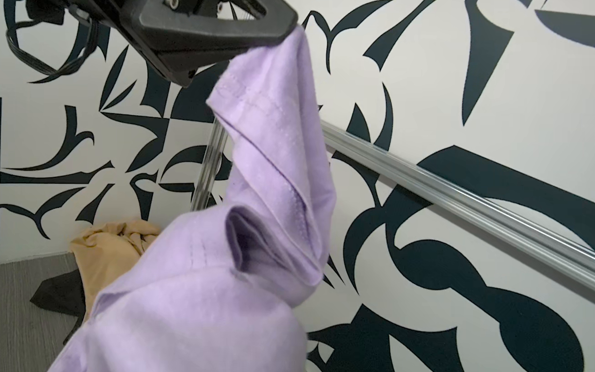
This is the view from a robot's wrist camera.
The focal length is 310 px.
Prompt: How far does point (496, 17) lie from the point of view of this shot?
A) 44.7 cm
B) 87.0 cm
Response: A)

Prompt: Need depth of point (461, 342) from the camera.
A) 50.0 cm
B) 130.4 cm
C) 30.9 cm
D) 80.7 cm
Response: A)

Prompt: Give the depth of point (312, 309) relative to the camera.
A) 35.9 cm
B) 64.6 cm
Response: B)

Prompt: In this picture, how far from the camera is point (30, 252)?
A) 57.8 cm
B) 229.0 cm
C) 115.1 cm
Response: A)

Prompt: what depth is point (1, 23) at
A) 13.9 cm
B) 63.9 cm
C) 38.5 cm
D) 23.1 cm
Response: C)

